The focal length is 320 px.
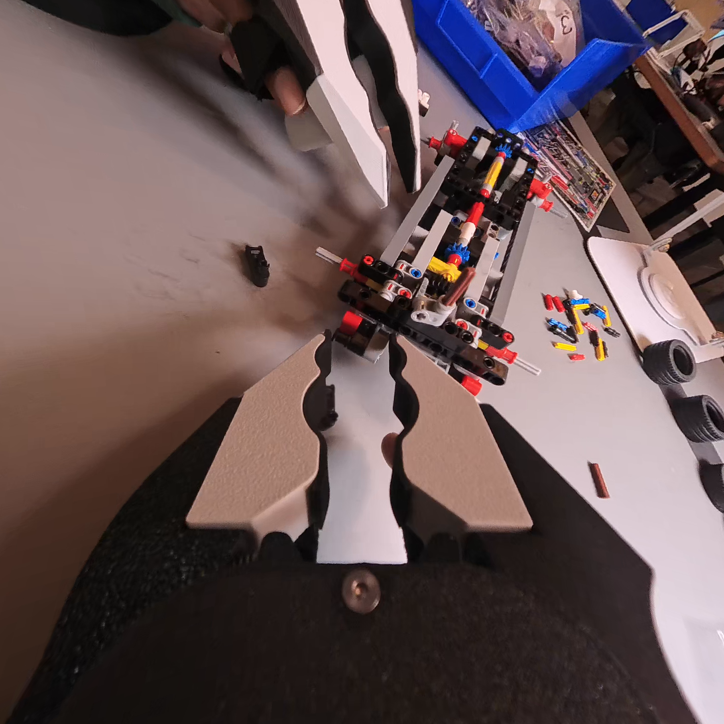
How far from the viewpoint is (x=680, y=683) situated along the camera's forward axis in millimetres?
194

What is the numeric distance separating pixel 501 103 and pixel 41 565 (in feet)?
1.619

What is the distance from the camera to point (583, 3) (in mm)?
459

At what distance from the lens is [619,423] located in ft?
0.882

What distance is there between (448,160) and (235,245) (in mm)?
153

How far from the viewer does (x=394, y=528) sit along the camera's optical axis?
0.158 m

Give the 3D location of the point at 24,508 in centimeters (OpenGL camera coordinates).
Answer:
(-11.4, -5.0, -10.8)

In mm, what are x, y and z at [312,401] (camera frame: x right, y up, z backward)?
(-15, -13, -98)

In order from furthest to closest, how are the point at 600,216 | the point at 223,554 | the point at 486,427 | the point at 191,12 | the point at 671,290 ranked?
the point at 600,216, the point at 671,290, the point at 191,12, the point at 486,427, the point at 223,554

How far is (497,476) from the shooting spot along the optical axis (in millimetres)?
72

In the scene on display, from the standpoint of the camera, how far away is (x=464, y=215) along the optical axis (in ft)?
0.696

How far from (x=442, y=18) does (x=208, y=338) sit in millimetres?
430

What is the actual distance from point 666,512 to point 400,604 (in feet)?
1.056

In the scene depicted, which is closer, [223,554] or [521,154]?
[223,554]

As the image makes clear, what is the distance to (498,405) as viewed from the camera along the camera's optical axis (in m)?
0.218

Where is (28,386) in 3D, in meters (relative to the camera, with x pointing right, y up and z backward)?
(-0.125, -0.009, -0.121)

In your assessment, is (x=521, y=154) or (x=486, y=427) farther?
(x=521, y=154)

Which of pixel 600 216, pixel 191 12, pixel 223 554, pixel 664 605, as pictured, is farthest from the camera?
pixel 600 216

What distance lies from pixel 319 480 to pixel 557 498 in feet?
0.167

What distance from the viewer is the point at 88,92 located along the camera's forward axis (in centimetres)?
17.7

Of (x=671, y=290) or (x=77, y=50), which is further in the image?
(x=671, y=290)

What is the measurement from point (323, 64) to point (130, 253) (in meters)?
0.124

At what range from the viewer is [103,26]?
0.637 feet
